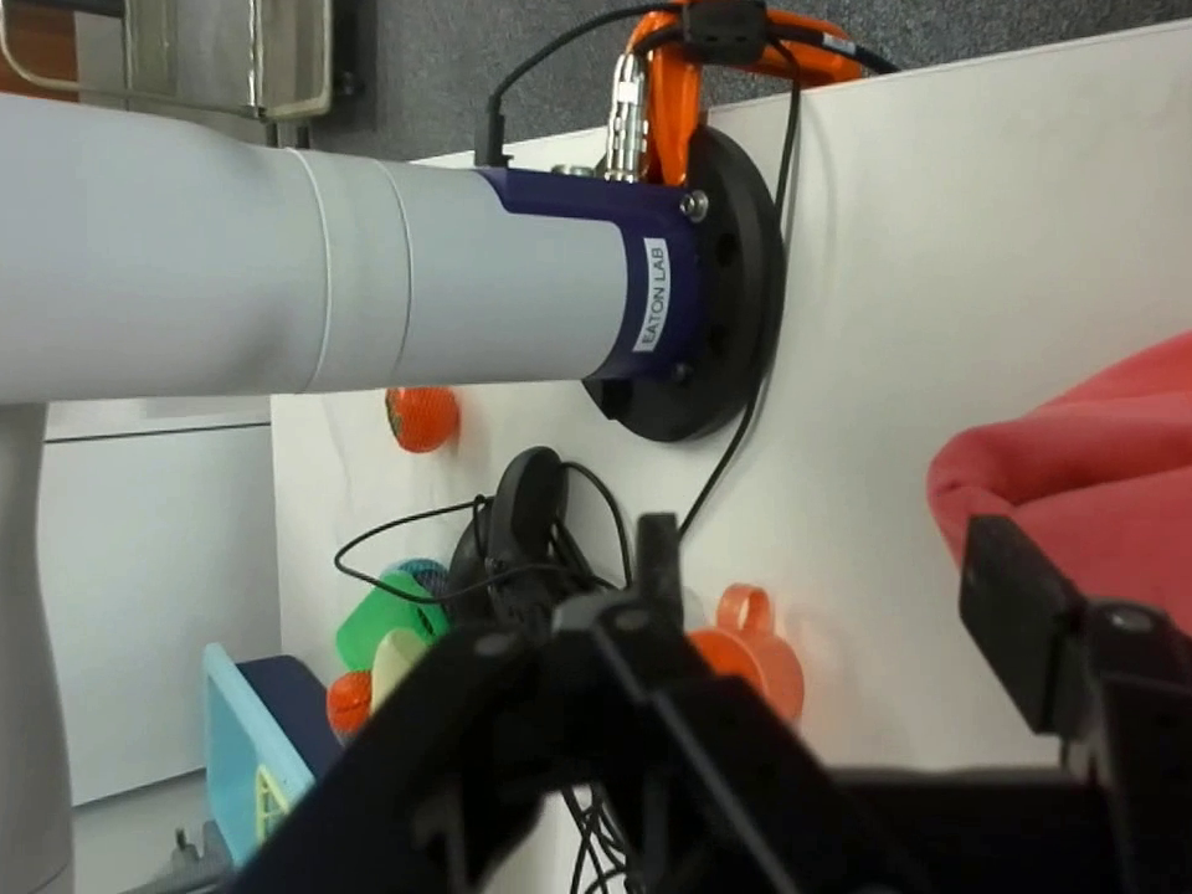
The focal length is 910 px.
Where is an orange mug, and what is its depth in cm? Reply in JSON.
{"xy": [745, 653], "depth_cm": 40.4}
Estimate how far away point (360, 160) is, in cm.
34.7
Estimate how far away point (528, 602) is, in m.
0.53
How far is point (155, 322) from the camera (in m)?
0.29
